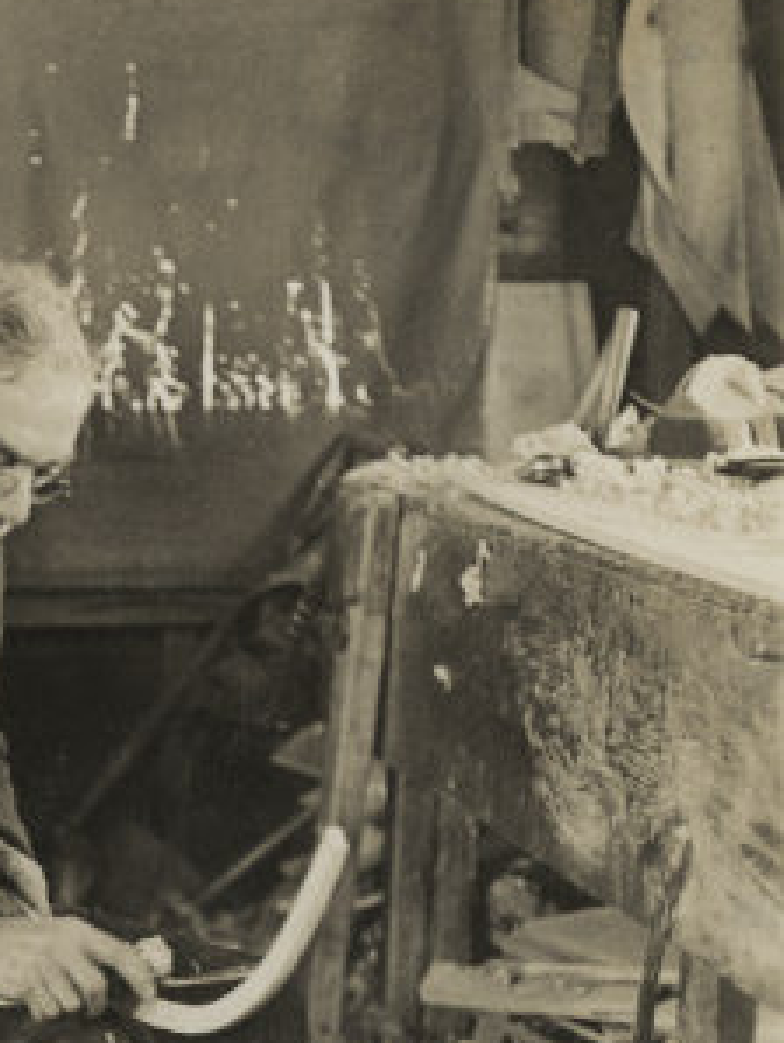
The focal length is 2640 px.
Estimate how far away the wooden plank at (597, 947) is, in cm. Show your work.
Opposite edges: (495, 935), (677, 960)
Real span ≈ 39.2 cm
Span in pixels = √((677 − 495)² + (960 − 935)²) = 184 px
Distance = focal length × real span ÷ span in pixels = 2640 × 39.2 ÷ 184 = 562.4 cm
